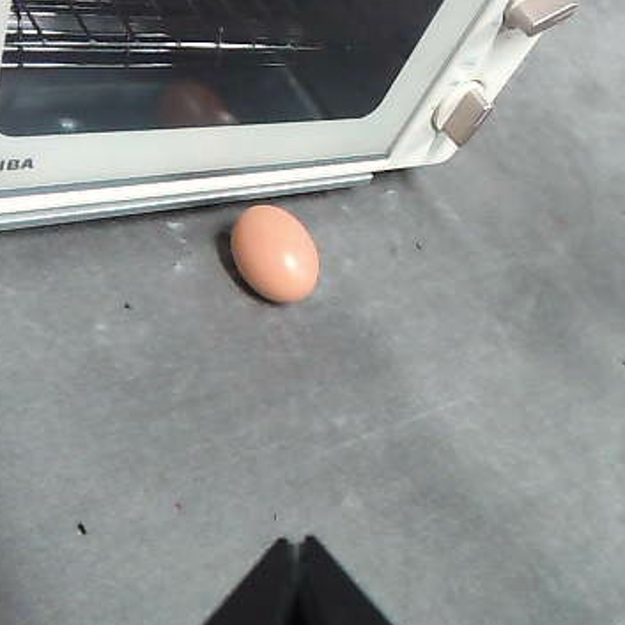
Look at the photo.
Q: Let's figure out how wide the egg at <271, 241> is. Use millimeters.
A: 46 millimeters
